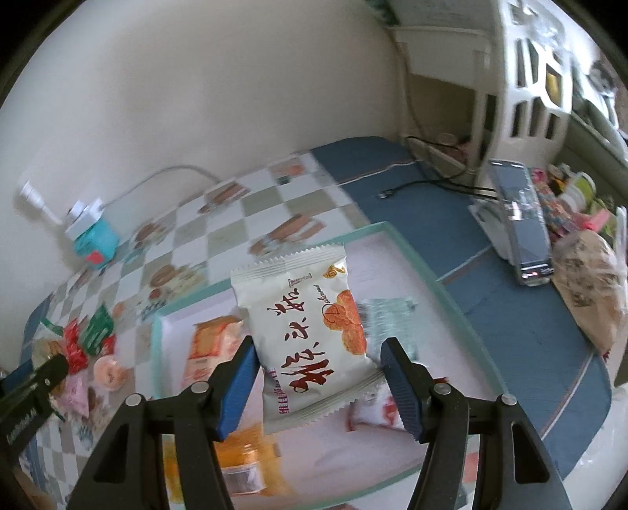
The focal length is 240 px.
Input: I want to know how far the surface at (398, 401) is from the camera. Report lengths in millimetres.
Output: ~85 millimetres.
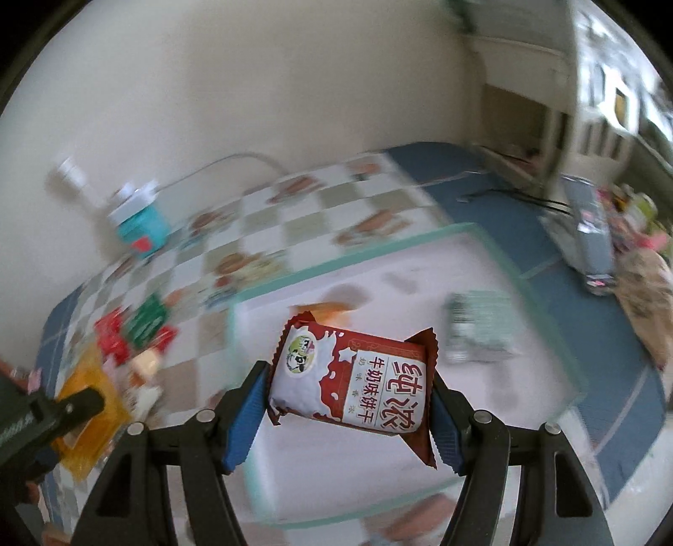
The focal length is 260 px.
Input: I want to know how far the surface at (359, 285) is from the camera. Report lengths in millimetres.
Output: ~283 millimetres.
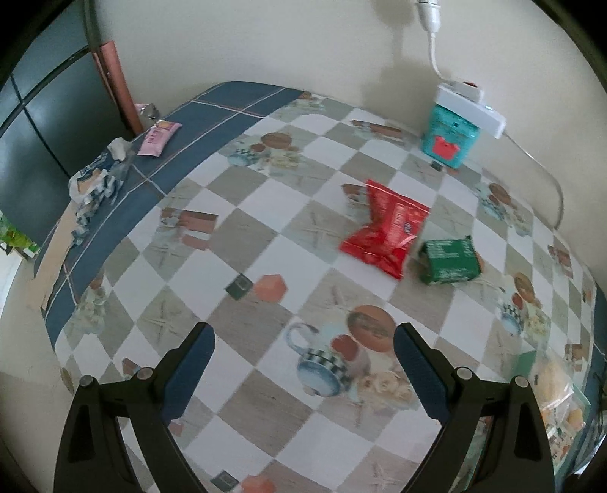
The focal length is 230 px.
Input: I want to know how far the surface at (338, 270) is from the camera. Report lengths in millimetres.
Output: ~233 millimetres.
